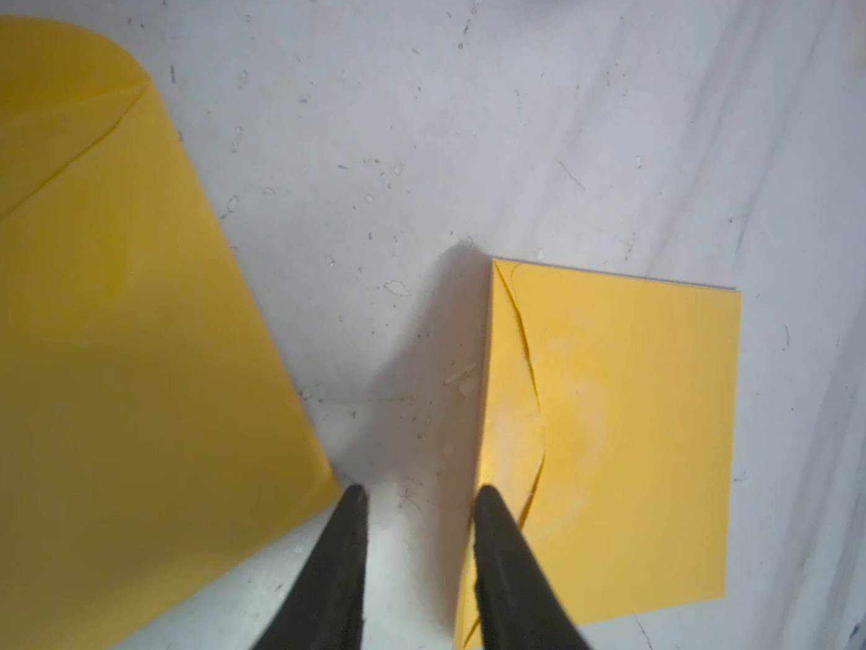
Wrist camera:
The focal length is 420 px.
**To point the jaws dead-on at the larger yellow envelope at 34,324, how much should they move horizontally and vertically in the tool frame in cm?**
left by 8.8; up by 3.6

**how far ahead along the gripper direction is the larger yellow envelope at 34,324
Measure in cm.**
1.6

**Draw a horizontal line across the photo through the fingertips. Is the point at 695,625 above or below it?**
below

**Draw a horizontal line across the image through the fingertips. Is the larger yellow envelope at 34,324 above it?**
yes

